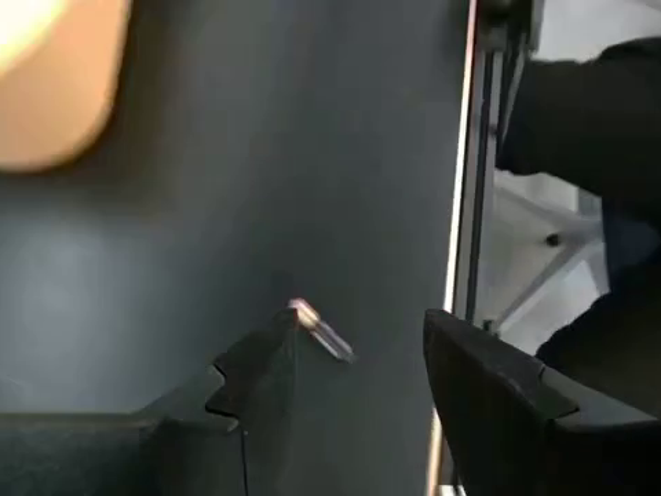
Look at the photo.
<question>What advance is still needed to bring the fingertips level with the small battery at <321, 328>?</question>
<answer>5.4 inches</answer>
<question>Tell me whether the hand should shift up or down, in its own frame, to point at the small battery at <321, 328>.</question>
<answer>down</answer>
